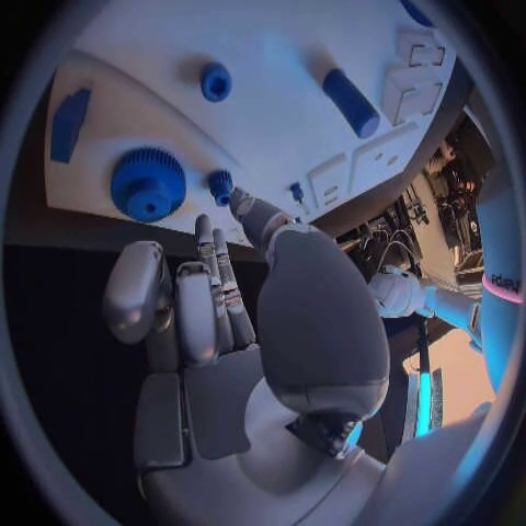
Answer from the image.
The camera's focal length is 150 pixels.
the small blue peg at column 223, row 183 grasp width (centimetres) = 2
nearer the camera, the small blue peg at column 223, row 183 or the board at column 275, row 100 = board
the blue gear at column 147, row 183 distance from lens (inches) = 3
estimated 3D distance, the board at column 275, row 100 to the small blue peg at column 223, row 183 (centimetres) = 7
